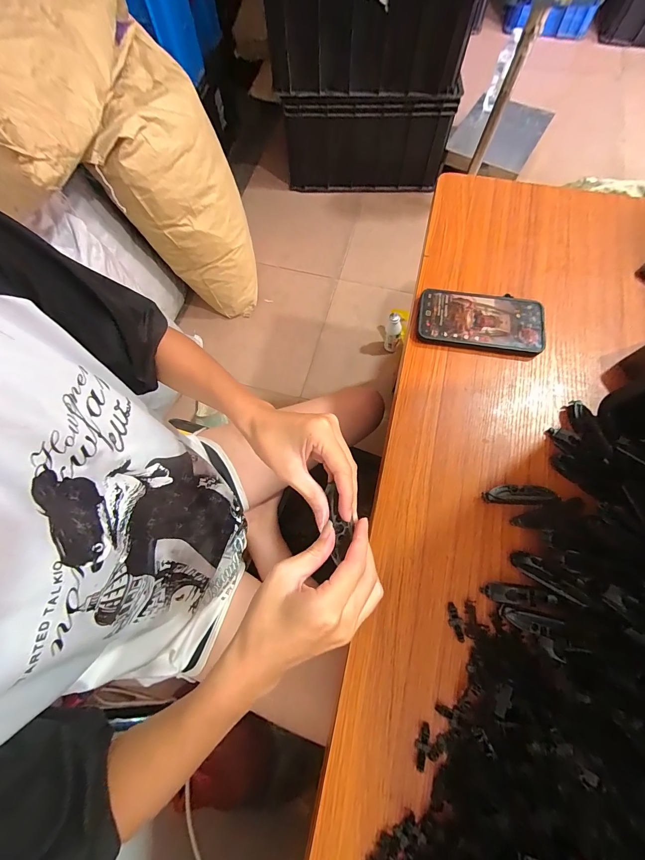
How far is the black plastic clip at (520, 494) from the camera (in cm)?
36.9
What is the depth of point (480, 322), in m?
0.438
